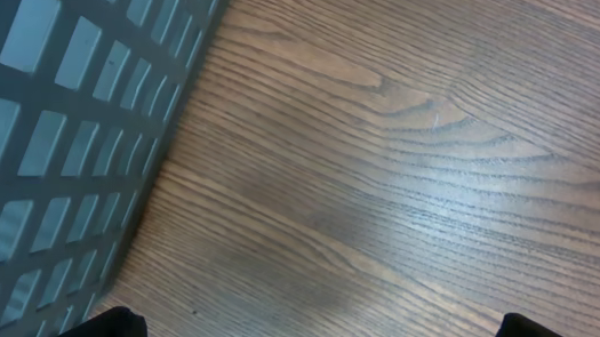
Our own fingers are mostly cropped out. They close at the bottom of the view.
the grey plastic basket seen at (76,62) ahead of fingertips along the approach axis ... 7.6 centimetres
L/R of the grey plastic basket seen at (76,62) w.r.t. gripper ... left
